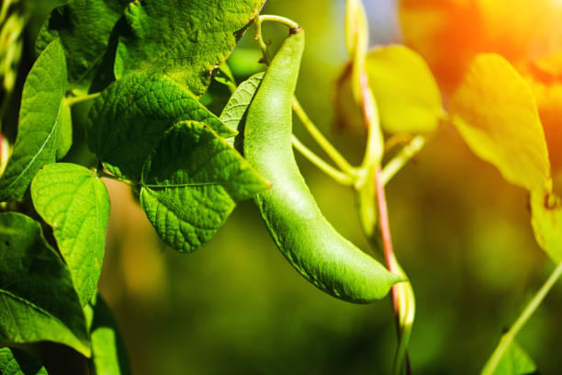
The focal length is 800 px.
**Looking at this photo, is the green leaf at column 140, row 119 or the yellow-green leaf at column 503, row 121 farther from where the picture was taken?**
The yellow-green leaf.

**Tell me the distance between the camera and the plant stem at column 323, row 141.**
13.7in.

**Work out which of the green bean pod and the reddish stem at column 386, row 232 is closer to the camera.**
The green bean pod.

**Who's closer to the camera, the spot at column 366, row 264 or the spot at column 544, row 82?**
The spot at column 366, row 264.

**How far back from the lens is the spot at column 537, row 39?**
16.1in.

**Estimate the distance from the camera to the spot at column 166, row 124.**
9.9in.

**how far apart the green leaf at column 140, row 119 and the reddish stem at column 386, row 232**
4.3in.

